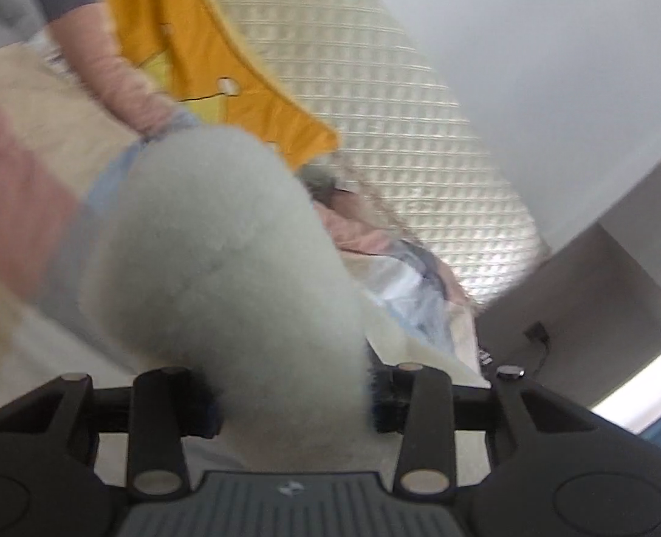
Input: What is the depth value of the spot at (530, 29)? Measure in feet.
Output: about 4.2 ft
Input: What's the camera's distance to the spot at (101, 299)? Measure in feet.
Output: about 0.4 ft
Input: From the camera, how far is the spot at (591, 51)? Measure in feet.
Output: about 4.4 ft
Input: I'd like the distance from the camera to the spot at (635, 212). Measure in feet.
Output: about 5.1 ft
Input: I'm trying to figure out if the spot at (455, 227) or the spot at (401, 101) is closer to the camera. Which?
Output: the spot at (401, 101)
Input: Can you tell how far the spot at (439, 170) is from the camera? Measure in feet.
Output: about 4.5 ft
